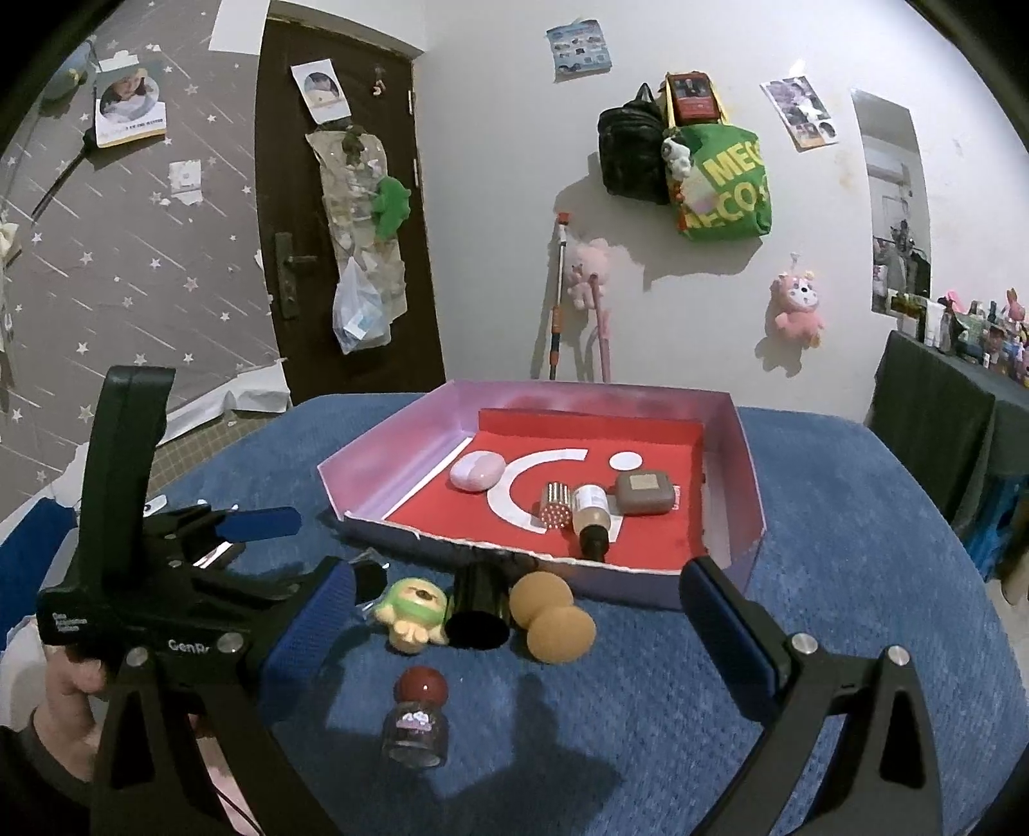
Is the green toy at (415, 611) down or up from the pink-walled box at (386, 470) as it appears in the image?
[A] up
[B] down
[B] down
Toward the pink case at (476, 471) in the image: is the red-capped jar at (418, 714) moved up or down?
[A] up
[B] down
[A] up
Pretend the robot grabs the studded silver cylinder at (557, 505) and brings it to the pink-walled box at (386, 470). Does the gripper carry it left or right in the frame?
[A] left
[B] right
[A] left
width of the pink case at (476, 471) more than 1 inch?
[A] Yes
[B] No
[A] Yes
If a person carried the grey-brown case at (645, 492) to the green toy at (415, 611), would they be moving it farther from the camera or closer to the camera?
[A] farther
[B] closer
[B] closer
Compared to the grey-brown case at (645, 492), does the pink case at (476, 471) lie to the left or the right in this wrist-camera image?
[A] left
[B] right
[A] left
